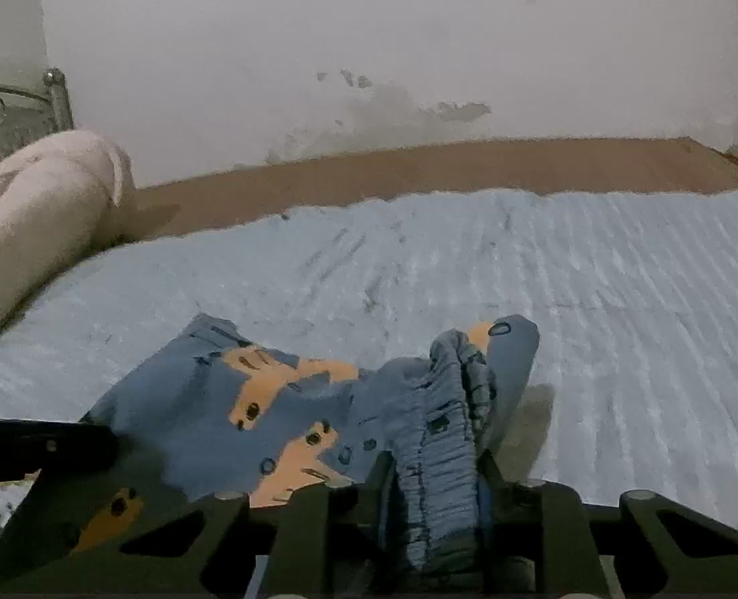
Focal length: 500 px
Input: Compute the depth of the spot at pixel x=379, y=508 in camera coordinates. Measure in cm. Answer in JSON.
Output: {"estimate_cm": 9.7}
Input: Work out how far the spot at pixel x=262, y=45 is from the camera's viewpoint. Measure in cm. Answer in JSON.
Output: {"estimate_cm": 138.2}
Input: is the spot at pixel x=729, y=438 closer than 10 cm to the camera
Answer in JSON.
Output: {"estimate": false}
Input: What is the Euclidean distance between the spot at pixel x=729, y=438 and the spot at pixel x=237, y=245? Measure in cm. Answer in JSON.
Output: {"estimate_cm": 57.2}
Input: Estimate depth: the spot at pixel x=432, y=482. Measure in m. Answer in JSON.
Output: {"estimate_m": 0.118}
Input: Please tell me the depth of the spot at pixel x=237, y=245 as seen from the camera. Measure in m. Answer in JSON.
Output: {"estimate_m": 0.630}
